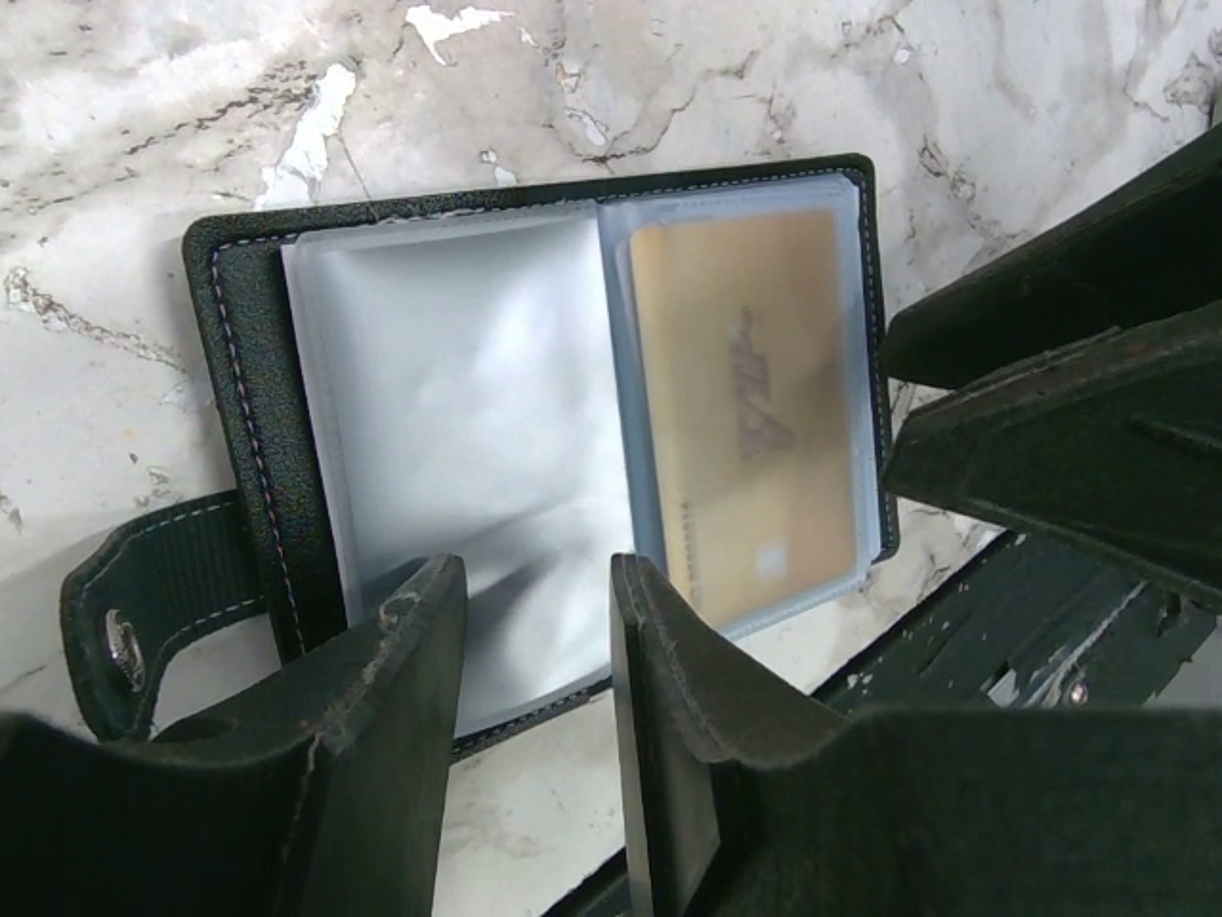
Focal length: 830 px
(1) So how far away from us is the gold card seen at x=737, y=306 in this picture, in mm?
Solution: 173mm
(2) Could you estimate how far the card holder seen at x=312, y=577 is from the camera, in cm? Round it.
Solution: 14cm
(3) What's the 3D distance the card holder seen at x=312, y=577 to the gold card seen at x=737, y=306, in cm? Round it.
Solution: 10cm
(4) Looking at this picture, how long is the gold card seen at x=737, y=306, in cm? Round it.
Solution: 9cm
